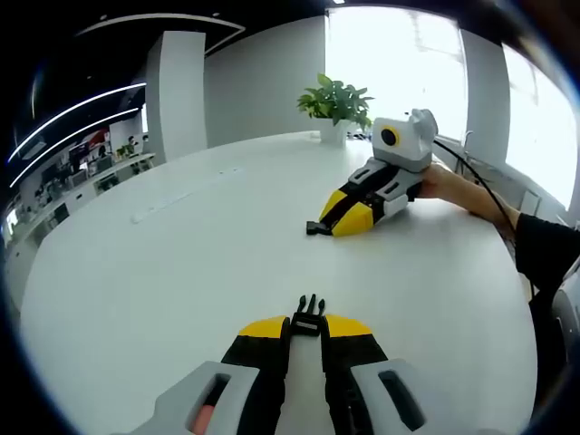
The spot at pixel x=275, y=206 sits 0.275 meters from the camera.
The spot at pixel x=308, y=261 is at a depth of 0.176 meters.
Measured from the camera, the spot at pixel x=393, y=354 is 0.090 meters away.
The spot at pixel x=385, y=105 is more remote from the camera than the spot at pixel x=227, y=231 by 1.499 meters.
